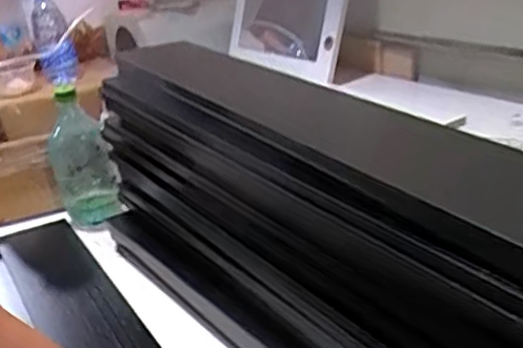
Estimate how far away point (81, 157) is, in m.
0.907
